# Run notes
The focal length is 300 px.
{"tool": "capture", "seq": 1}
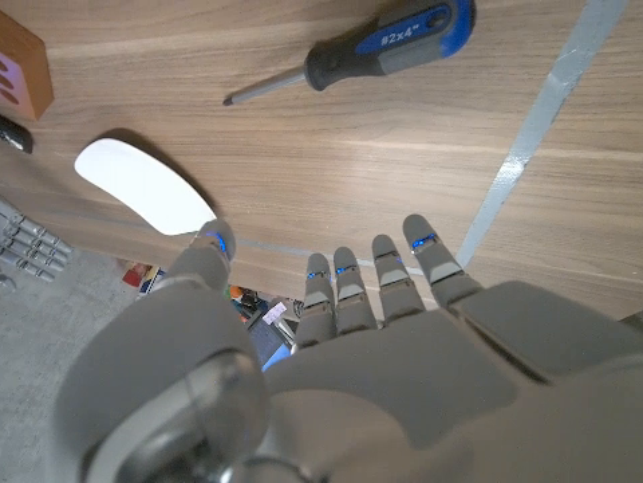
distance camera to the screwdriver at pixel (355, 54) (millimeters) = 216
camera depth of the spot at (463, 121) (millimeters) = 273
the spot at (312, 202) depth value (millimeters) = 418
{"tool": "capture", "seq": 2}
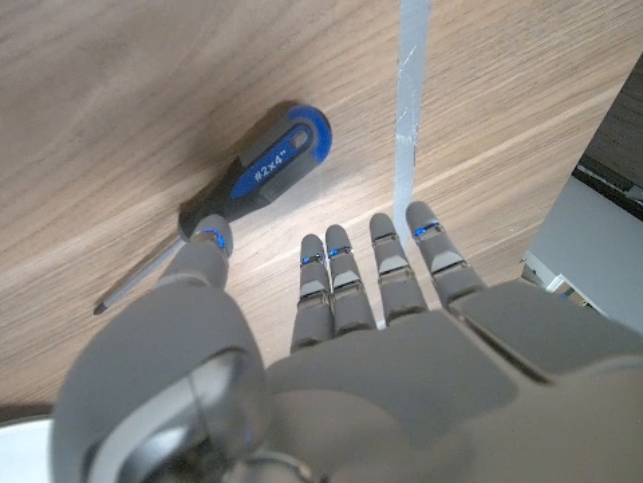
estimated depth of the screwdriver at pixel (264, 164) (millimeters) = 168
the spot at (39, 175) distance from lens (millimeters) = 144
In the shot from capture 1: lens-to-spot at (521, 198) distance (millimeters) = 329
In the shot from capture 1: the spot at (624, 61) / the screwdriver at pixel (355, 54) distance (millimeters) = 166
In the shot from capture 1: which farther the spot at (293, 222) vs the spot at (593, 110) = spot at (293, 222)
